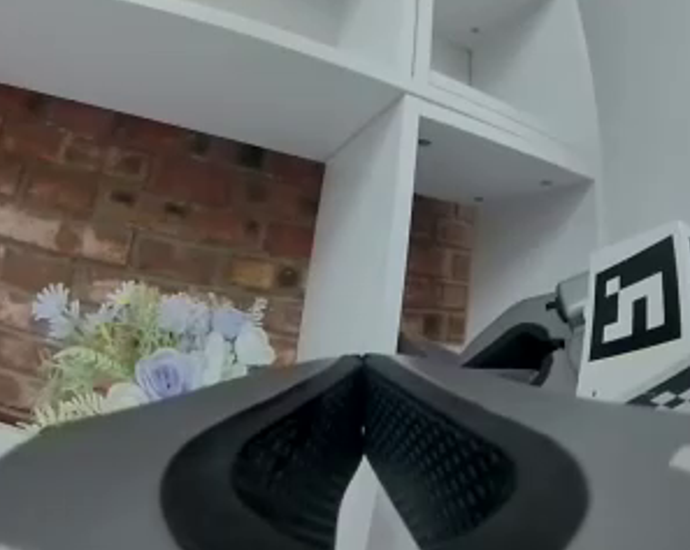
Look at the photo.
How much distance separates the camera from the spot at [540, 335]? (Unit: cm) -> Looks like 21.7 cm.
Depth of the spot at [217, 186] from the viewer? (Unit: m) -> About 0.499 m.
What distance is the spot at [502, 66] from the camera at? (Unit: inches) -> Close to 19.9 in.
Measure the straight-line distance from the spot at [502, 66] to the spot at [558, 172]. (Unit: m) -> Best guess: 0.298 m.
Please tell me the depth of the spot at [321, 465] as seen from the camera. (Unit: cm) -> It's about 9.9 cm away.
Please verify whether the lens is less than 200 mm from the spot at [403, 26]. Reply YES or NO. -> NO.
